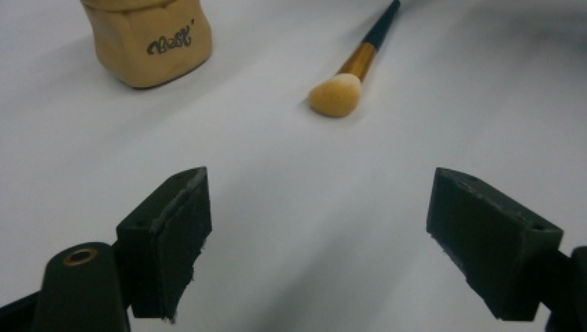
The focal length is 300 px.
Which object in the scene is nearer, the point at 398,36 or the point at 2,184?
the point at 2,184

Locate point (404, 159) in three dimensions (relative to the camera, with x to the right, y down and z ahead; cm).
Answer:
(7.6, -0.4, 20.6)

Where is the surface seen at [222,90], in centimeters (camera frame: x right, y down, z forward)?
(-5.5, -5.9, 23.3)

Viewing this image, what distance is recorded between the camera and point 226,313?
0.491ft

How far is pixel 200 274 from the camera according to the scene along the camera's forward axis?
15.9cm

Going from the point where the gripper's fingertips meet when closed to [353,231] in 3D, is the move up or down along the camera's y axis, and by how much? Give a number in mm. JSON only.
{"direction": "down", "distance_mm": 31}

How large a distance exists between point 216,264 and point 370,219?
0.302ft

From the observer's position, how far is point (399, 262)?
16.7cm

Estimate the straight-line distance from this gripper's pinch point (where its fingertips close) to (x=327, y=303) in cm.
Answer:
7.6

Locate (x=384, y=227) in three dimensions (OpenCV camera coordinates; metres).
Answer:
(0.054, 0.036, 0.178)

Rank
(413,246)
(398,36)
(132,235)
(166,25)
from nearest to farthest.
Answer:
(132,235) < (413,246) < (166,25) < (398,36)

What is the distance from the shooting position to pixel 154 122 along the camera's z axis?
213mm

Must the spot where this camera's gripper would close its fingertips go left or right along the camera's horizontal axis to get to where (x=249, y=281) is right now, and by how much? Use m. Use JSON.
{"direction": "left", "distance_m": 0.033}

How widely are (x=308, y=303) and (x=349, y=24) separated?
252mm

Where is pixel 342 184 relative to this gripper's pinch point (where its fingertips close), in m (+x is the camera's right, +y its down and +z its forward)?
(0.022, 0.004, 0.079)

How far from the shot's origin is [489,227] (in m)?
0.073

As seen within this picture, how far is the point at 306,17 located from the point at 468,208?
0.267m

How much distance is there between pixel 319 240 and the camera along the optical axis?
172 millimetres

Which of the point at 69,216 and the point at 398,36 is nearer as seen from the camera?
the point at 69,216

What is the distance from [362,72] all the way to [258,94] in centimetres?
8.1

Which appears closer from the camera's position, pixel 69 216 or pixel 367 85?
pixel 69 216

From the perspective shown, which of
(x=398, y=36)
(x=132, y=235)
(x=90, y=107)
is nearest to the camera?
(x=132, y=235)

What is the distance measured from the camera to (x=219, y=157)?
20.0 cm

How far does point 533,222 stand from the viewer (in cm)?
6.6

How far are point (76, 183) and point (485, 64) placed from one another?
1.085 ft

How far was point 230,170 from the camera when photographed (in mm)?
195

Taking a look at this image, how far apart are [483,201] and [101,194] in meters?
0.197
